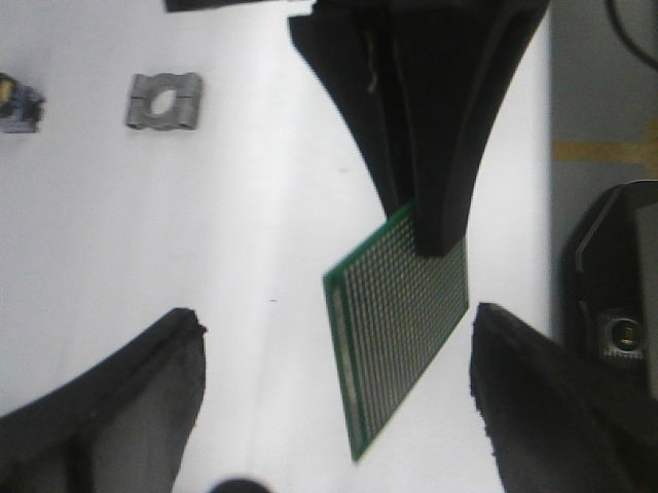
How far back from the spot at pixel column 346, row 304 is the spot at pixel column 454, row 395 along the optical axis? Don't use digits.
Fourteen centimetres
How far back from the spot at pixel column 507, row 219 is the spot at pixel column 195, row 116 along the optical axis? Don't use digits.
Seven centimetres
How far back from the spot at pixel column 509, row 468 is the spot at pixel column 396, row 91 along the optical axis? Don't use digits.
Two centimetres
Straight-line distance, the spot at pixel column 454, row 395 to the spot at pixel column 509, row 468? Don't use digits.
Sixteen centimetres
